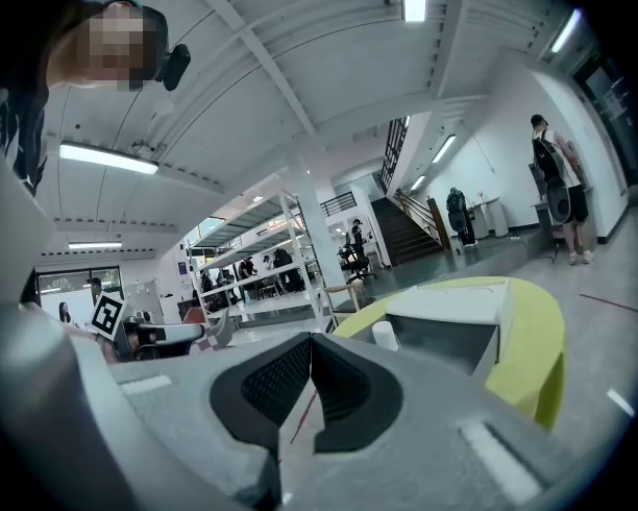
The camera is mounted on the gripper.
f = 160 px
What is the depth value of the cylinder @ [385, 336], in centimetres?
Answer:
27.0 centimetres
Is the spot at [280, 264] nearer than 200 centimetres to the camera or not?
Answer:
no
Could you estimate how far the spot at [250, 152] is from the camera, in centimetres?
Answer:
207.9 centimetres
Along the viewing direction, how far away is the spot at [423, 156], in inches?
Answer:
130.7 inches
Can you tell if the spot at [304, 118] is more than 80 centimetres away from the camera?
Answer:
yes
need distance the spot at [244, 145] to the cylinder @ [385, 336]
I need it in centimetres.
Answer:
267.0 centimetres
